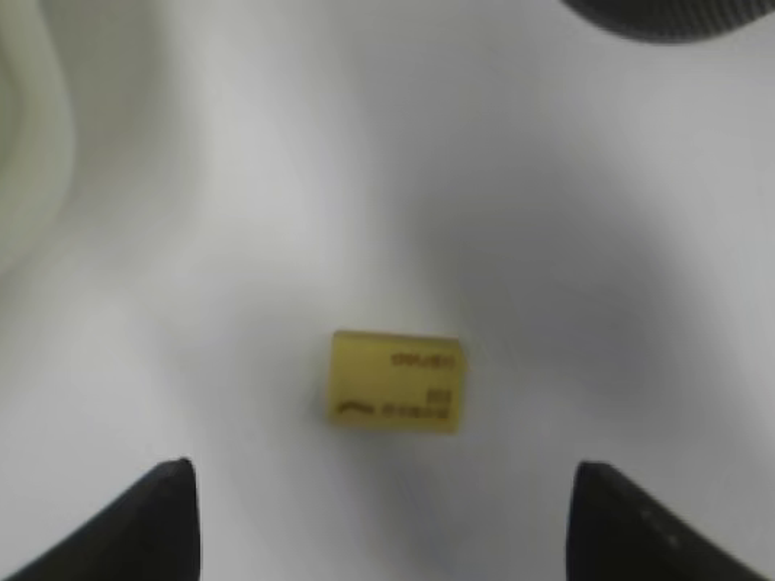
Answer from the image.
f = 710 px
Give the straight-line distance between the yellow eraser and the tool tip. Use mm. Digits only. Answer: 53
